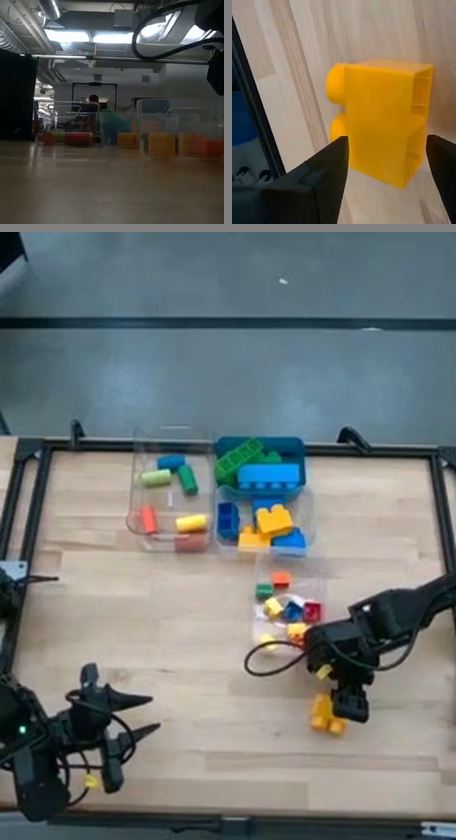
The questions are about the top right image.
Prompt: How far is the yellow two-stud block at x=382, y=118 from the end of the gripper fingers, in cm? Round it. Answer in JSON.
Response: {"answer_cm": 2}

